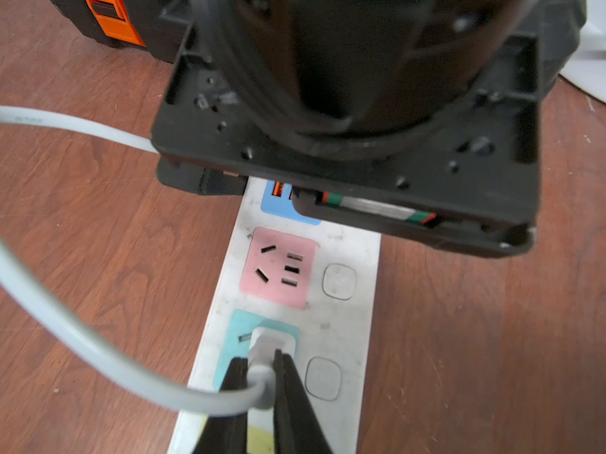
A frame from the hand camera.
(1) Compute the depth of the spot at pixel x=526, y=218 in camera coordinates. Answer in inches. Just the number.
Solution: 3
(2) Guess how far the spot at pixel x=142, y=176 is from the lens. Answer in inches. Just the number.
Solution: 7
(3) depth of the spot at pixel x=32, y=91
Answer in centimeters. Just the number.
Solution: 20
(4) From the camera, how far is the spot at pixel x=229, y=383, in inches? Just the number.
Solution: 3
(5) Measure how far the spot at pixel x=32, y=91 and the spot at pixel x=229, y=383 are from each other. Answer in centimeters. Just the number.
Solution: 30
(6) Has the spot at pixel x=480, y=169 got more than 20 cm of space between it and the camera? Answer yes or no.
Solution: No
